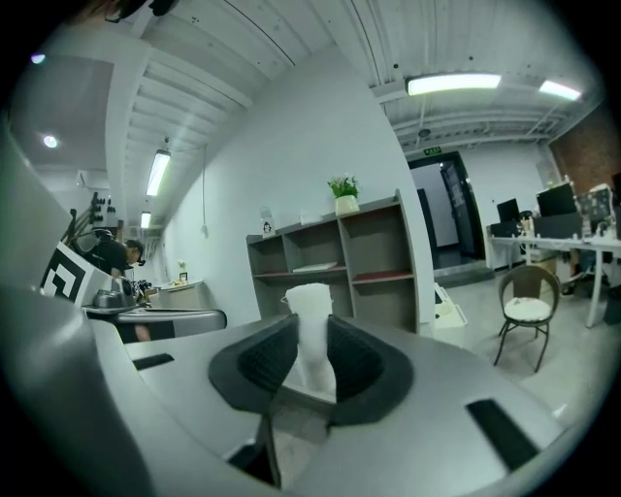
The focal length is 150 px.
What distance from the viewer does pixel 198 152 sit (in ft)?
5.445

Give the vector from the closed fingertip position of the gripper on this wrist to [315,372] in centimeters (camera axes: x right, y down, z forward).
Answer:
(1.0, 5.5, -0.3)

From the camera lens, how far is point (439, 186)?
8.391ft

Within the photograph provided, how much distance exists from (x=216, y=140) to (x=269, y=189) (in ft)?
4.386

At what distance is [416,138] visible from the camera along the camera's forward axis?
1.813 m

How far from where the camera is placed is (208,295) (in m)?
1.552

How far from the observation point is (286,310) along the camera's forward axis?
90.0 cm

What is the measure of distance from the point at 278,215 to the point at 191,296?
124.7cm

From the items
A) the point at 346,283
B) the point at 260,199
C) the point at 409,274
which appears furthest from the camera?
the point at 260,199

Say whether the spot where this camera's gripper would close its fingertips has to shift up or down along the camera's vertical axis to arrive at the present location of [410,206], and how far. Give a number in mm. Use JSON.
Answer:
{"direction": "up", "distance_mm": 222}

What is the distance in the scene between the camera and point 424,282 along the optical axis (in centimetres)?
52.6

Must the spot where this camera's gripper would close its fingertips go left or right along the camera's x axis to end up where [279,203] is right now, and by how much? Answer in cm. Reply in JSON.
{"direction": "left", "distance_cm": 19.5}

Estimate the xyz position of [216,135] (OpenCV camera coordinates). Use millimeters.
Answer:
(-1186, -1378, 1380)

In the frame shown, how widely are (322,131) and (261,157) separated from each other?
49.8 cm

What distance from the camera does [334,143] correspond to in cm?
68.9

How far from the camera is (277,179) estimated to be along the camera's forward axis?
34.88 inches

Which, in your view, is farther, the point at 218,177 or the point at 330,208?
the point at 218,177

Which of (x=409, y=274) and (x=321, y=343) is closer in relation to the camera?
(x=321, y=343)

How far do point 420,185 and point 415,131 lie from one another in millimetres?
1541

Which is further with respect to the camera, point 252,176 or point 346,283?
point 252,176

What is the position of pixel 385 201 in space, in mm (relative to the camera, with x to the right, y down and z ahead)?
(322, -197, 592)

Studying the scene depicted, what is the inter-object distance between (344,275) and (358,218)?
0.907 ft

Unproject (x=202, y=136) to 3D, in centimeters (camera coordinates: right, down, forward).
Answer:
(-145.5, -145.5, 140.2)

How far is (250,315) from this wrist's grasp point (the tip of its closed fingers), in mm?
1256

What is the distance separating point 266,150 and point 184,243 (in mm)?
2082

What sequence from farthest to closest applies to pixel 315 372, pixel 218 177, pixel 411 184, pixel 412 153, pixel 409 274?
pixel 412 153 → pixel 218 177 → pixel 411 184 → pixel 409 274 → pixel 315 372

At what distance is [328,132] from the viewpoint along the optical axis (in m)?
0.697
